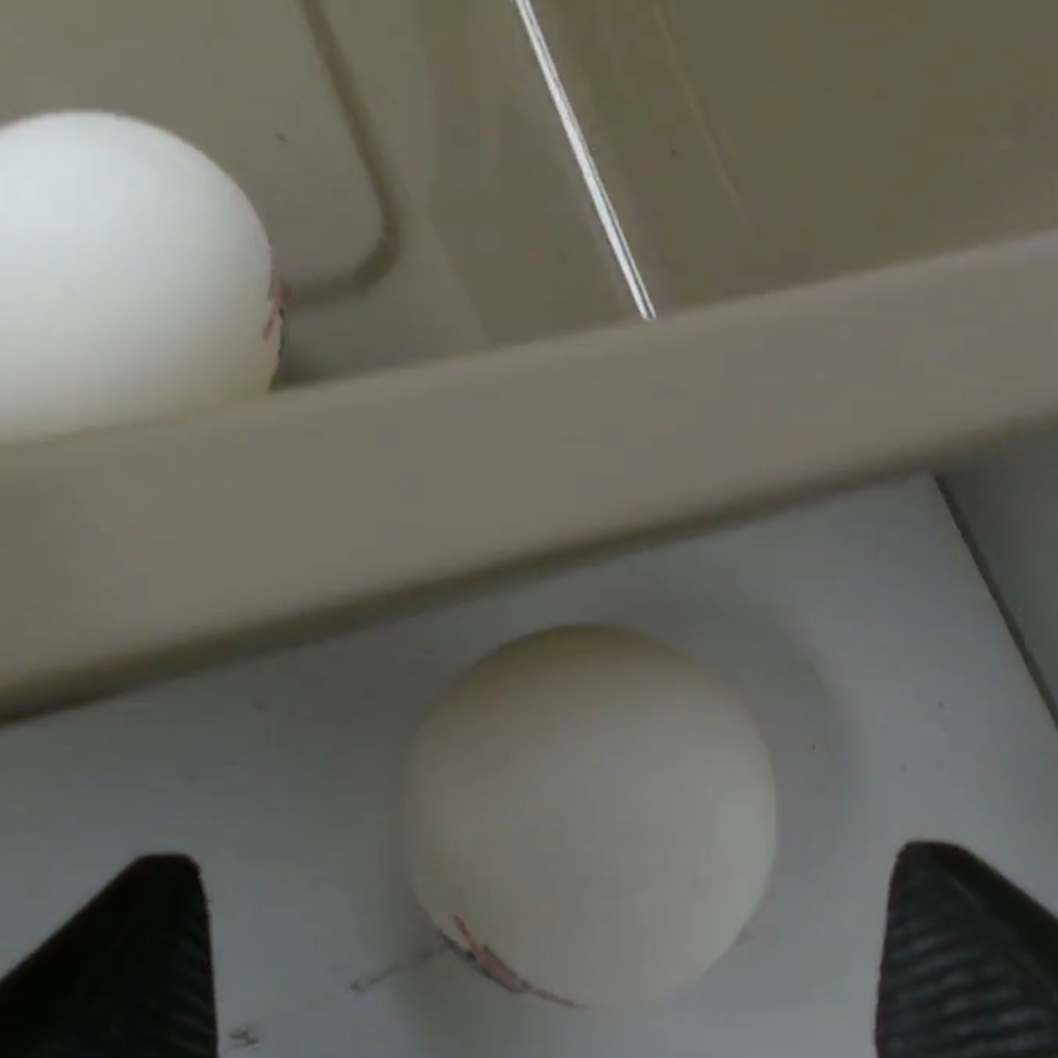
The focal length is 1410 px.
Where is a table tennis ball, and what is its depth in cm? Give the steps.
Location: (589, 771)
Opposite edges: (589, 629), (589, 1007)
Span in pixels = 1007 - 629 = 378 px
Actual span ≈ 3.7 cm
Depth = focal length * actual span / span in pixels = 1410 * 3.7 / 378 = 13.8 cm
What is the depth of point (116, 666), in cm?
7.3
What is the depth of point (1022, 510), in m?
0.21
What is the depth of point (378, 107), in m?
0.20
